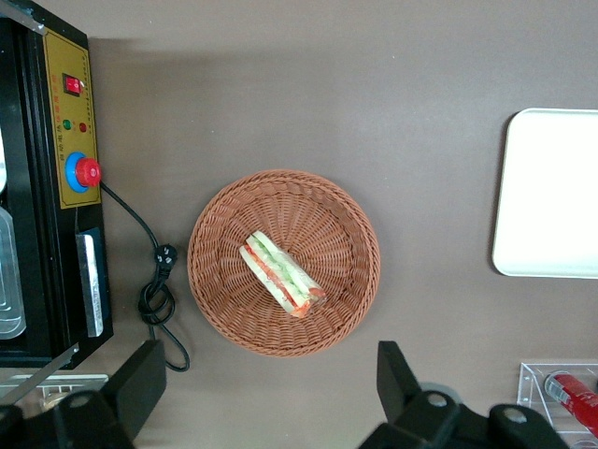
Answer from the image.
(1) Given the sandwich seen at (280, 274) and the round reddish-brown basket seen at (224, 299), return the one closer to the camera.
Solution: the sandwich
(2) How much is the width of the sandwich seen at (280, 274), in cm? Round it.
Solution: approximately 5 cm
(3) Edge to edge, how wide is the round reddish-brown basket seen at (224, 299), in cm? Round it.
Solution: approximately 29 cm
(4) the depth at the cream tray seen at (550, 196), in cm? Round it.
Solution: approximately 58 cm
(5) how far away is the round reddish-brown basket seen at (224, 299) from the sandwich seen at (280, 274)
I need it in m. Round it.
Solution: approximately 0.13 m
